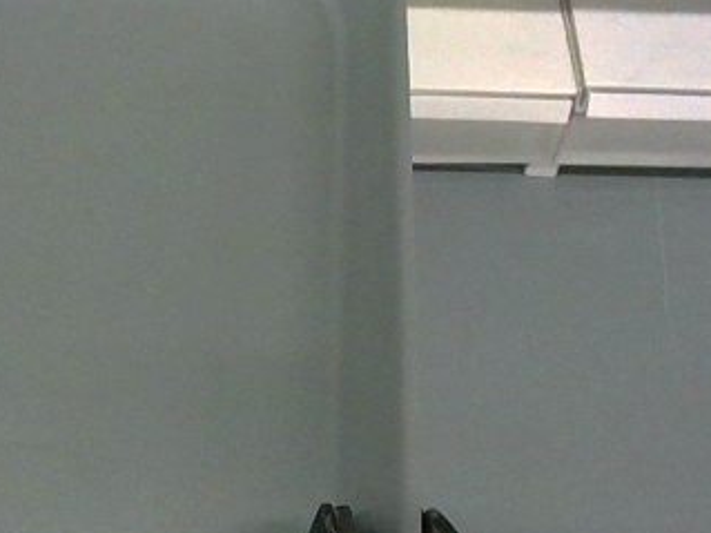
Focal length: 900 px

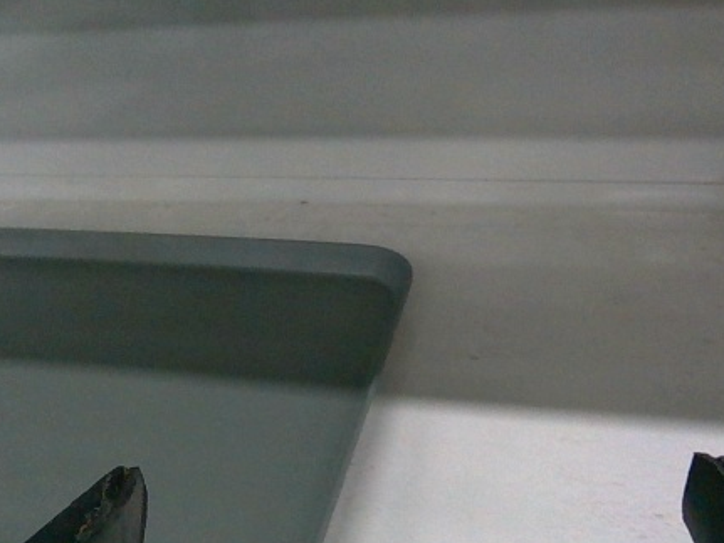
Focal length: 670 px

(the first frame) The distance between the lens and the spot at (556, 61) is 106.4 cm.
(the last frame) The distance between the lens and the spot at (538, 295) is 37.8 cm.
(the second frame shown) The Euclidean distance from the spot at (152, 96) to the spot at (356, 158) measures 15.5 cm.
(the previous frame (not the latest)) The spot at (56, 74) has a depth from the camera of 13.9 cm.
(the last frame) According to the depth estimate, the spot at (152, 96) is 49.2 cm from the camera.
